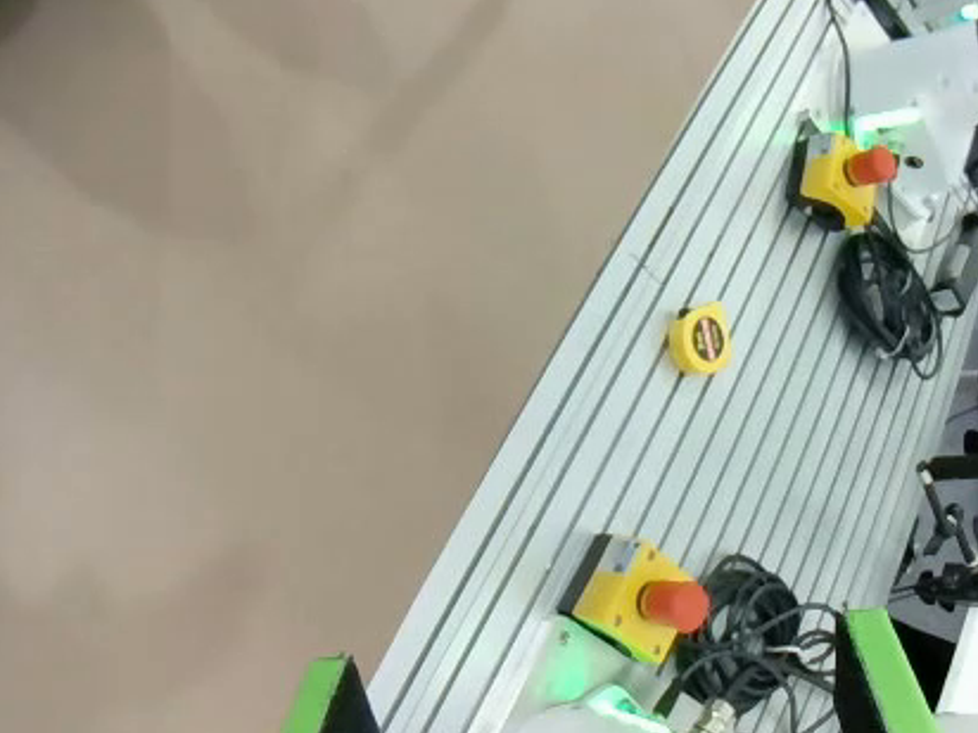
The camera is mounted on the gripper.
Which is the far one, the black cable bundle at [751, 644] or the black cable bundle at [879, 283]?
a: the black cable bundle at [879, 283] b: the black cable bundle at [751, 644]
a

